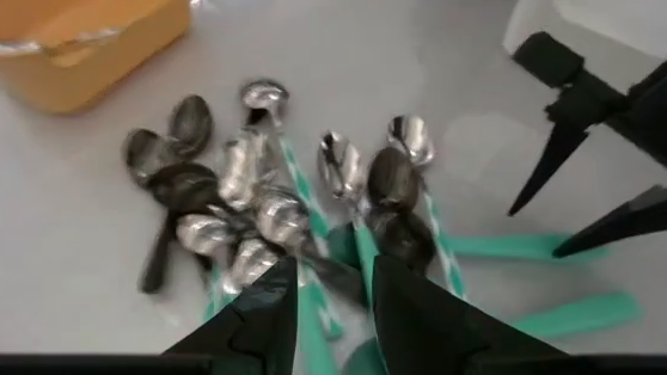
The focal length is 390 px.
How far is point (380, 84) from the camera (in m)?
0.366
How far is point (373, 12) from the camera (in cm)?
41.8
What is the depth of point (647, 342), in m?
0.250
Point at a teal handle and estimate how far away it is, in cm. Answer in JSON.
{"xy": [603, 311], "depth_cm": 24.9}
